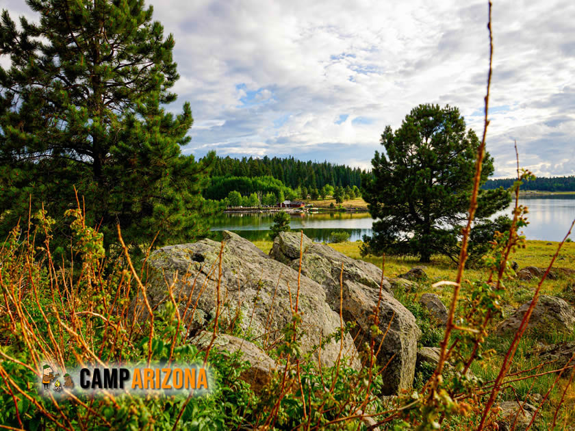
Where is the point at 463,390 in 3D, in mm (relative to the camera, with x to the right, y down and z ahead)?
(948, 948, 1613)

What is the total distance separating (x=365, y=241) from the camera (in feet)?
63.8

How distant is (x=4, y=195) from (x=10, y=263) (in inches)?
241

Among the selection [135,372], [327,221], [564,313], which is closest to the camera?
[135,372]

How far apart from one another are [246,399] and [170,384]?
0.82 m

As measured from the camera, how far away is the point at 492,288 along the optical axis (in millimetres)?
1590

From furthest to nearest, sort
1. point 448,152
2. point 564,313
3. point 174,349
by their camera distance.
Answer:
point 448,152
point 564,313
point 174,349

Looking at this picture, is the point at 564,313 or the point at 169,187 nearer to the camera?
the point at 564,313

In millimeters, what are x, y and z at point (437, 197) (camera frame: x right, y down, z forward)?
(8342, -1007, 16594)

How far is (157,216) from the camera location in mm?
9055

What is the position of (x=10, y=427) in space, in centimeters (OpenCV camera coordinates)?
(-128, 98, 138)

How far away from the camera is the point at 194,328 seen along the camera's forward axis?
3746 mm

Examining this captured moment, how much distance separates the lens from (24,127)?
8367 mm

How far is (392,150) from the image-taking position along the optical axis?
17.9 meters

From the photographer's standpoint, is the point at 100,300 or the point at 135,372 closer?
the point at 135,372

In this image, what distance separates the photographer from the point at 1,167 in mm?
7758

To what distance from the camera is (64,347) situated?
8.20 ft

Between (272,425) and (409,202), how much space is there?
17.7 m

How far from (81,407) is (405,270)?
603 inches

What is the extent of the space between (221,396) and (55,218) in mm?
8408

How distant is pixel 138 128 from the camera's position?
8.00 meters

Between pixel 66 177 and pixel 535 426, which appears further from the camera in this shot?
pixel 66 177

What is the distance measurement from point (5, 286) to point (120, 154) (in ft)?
26.0
